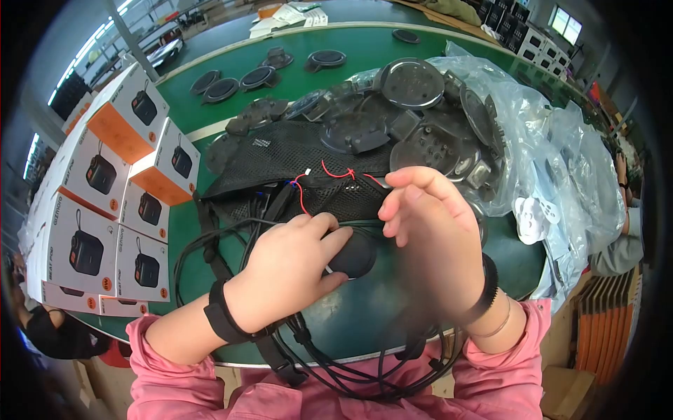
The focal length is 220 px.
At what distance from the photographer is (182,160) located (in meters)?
0.283

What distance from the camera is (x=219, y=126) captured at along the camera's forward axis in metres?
0.356

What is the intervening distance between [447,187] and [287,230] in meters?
0.144

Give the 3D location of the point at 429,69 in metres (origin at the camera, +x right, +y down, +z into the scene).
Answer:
(0.143, -0.204, 0.229)

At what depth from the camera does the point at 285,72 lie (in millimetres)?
442

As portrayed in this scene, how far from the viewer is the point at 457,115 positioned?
0.850 ft

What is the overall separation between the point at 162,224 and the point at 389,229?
13.60 inches

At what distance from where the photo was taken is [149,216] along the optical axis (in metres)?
0.251

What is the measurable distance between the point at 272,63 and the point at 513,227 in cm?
63.5

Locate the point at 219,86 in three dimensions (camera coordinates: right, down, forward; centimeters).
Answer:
(-26.1, -30.7, 40.2)

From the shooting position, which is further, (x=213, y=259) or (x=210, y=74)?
(x=210, y=74)

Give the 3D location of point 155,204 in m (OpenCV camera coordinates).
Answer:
(-0.284, -0.015, 0.269)

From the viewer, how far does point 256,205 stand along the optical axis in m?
0.284

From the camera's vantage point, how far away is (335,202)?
0.788ft

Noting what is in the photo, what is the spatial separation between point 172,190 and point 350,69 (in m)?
0.538

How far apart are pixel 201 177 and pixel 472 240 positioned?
387mm

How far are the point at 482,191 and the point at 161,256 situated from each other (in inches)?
20.14

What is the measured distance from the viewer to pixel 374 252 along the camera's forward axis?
10.23 inches

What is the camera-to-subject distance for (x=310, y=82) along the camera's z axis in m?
0.496
